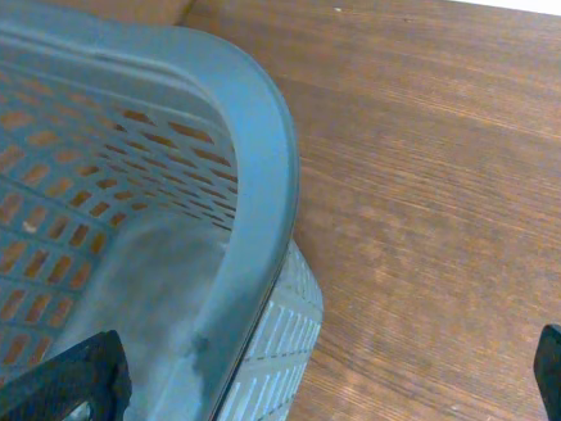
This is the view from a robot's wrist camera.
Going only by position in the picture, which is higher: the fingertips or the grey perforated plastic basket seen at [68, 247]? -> the grey perforated plastic basket seen at [68, 247]
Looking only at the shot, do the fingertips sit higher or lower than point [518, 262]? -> lower
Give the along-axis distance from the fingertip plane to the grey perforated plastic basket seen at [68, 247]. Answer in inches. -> 9.5 in
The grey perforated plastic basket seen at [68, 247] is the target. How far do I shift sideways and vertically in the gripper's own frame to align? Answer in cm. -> left by 23.6 cm / down by 12.4 cm
